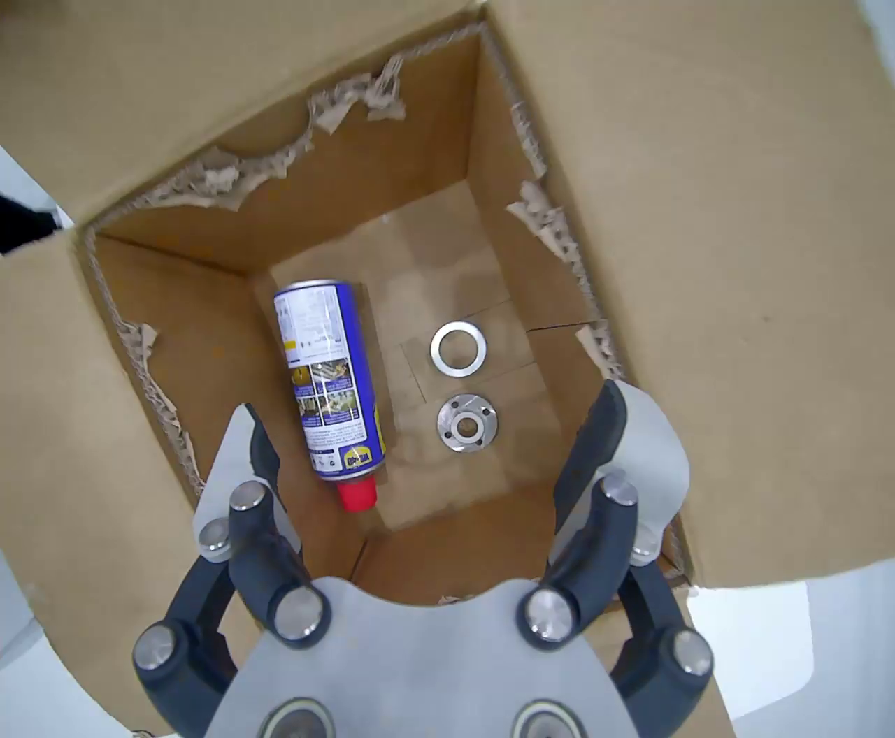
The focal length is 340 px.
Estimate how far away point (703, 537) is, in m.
0.159
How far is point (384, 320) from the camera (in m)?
0.319
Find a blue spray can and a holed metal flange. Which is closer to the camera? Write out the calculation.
Blue spray can: pixel (327, 378), depth ≈ 26.1 cm
Holed metal flange: pixel (468, 423), depth ≈ 32.2 cm
Comparison: 26.1 < 32.2
Answer: blue spray can
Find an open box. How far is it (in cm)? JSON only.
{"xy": [698, 244], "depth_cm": 13.4}
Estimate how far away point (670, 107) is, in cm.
12.7
